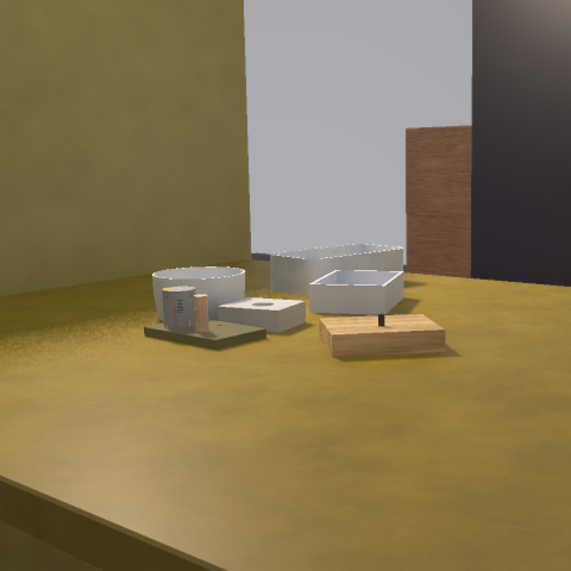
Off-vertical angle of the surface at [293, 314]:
0 deg
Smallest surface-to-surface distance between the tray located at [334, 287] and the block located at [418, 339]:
11.5 cm
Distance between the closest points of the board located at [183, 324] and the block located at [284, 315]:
0.7 cm
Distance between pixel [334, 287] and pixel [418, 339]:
22.8 cm
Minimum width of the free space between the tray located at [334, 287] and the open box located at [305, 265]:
1.4 cm
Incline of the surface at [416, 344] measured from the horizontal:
90 deg
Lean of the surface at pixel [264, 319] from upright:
0 deg
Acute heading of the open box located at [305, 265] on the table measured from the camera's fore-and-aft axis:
51 deg
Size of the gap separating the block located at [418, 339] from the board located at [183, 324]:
5.5 cm
